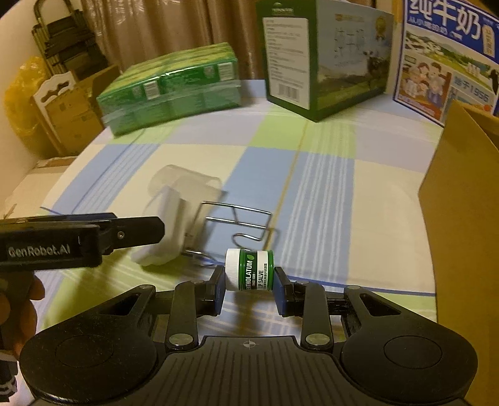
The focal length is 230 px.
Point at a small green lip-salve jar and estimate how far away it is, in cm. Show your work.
Location: (249, 269)
Endpoints: (225, 269), (273, 269)
Span in the image = 273 - 225 = 48 px
Physical span ≈ 2.8 cm
Distance from the camera = focal length · physical span / span in the image = 230 · 2.8 / 48 = 13.4 cm
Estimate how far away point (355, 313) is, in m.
0.07
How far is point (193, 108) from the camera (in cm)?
38.1
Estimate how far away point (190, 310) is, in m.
0.07
